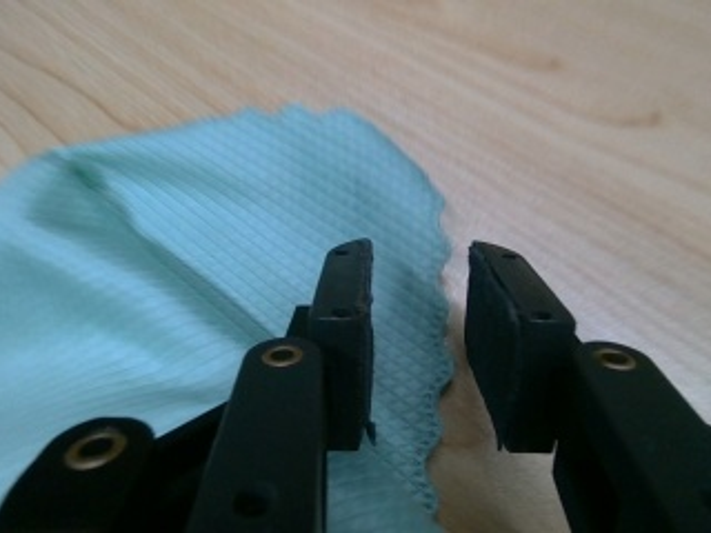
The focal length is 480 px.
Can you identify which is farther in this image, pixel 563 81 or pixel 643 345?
pixel 563 81

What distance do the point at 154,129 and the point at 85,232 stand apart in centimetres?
5.0

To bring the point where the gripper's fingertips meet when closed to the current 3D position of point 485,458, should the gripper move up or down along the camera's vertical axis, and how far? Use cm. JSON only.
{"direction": "down", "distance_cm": 3.5}

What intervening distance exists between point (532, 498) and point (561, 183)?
0.078 m

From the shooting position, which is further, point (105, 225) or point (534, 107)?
point (534, 107)

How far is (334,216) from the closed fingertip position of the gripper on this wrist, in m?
0.027

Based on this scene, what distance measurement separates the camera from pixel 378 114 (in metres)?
0.141

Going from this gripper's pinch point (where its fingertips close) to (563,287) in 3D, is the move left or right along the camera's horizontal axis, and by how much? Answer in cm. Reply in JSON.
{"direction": "right", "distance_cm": 3.6}

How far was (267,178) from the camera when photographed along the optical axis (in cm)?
13.2

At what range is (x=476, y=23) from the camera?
151 mm

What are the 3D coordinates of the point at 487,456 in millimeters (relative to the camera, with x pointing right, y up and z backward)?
(29, -41, -103)

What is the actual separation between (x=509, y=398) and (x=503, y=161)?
0.077 m

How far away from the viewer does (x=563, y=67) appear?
141 millimetres

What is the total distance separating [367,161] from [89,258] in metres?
0.069

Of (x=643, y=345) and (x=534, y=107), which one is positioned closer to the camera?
(x=643, y=345)

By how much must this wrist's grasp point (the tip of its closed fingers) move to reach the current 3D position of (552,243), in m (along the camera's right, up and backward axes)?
(0.035, 0.012, -0.009)

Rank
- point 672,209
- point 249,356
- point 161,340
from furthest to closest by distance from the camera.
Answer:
point 672,209 > point 161,340 > point 249,356

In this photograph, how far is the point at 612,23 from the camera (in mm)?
146

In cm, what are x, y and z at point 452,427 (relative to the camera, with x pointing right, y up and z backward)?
(2.2, -3.6, -10.6)

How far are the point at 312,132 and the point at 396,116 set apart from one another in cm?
2.5

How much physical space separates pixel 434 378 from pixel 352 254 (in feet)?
0.107

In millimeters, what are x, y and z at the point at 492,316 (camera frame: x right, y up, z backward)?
(24, -9, -82)

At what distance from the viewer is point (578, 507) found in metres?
0.066

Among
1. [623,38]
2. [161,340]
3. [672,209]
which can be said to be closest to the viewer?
[161,340]

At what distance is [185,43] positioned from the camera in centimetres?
15.9

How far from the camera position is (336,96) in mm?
145

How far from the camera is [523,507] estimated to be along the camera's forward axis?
99mm
